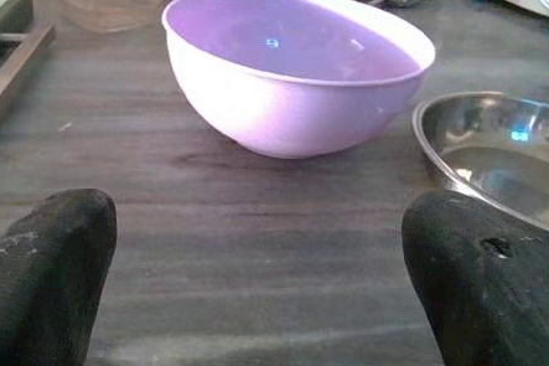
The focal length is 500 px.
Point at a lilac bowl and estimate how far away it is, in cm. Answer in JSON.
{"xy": [322, 63], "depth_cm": 30.4}
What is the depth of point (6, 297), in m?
0.062
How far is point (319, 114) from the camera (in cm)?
21.8
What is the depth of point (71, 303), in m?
0.076
